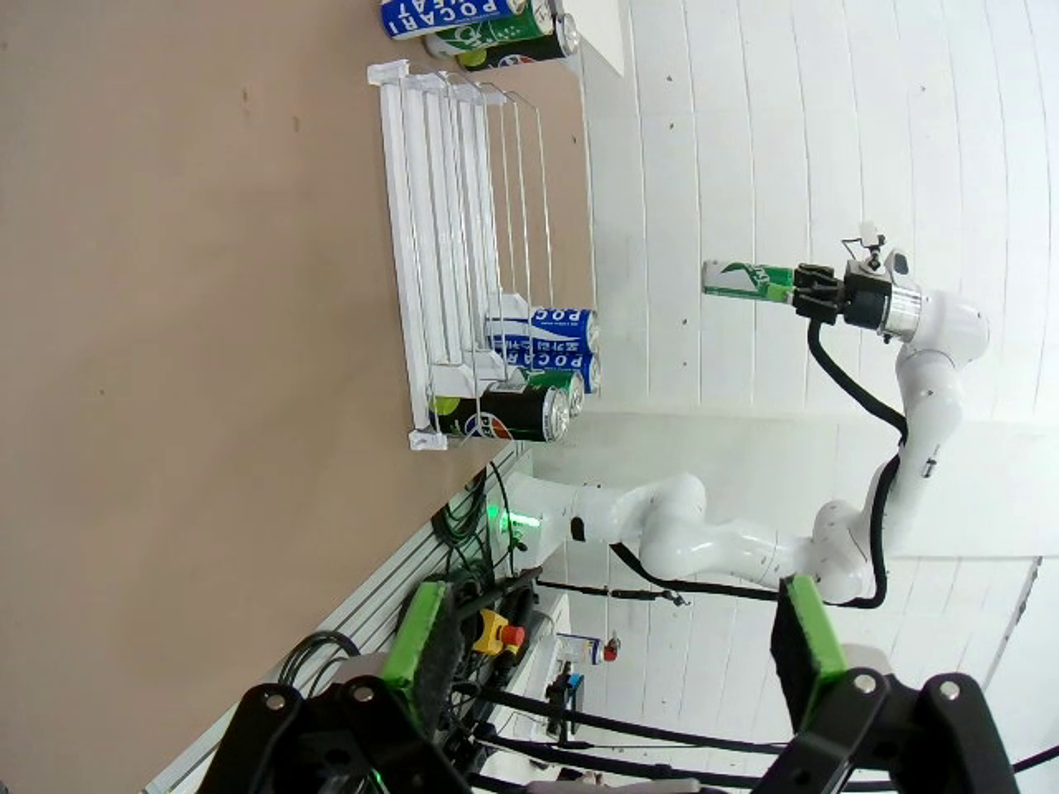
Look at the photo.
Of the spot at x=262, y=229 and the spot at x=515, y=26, the spot at x=515, y=26 is higher.
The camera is thirty-three centimetres above the table.
